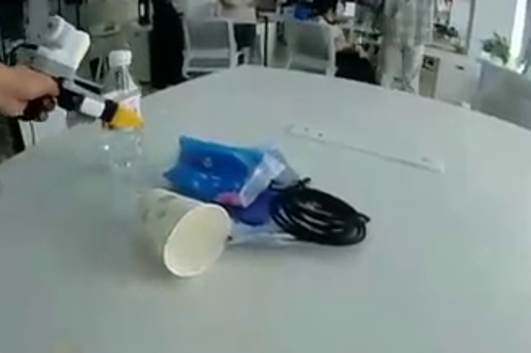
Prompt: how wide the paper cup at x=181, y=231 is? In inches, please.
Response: 3.3 inches.

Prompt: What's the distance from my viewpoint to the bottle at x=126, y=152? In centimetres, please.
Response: 48.5 centimetres.

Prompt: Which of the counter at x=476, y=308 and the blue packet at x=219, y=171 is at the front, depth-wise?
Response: The counter.

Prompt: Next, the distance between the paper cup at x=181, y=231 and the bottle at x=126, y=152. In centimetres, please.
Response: 25.8 centimetres.

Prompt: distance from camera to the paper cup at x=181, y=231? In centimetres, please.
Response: 29.9 centimetres.

